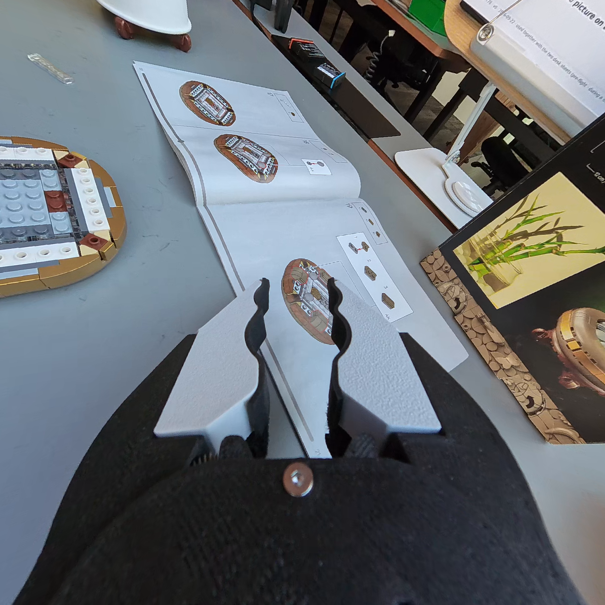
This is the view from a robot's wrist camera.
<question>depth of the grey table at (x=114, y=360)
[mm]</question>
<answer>130</answer>
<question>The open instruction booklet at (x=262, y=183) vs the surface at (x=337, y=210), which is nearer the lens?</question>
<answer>open instruction booklet at (x=262, y=183)</answer>
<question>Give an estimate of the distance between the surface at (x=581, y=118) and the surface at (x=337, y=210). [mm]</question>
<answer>218</answer>
